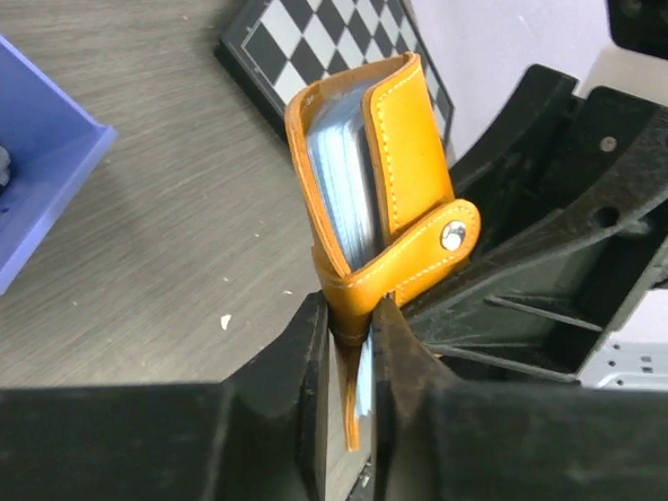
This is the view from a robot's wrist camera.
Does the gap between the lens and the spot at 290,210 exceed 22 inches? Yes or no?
No.
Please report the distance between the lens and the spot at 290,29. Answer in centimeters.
Approximately 38.5 centimeters.
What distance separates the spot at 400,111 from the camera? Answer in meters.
Approximately 0.122 meters.
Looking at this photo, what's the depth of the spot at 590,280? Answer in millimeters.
Approximately 173 millimeters.
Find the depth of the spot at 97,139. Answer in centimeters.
Approximately 18.4 centimeters.
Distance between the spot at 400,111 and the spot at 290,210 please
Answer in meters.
Approximately 0.272 meters.
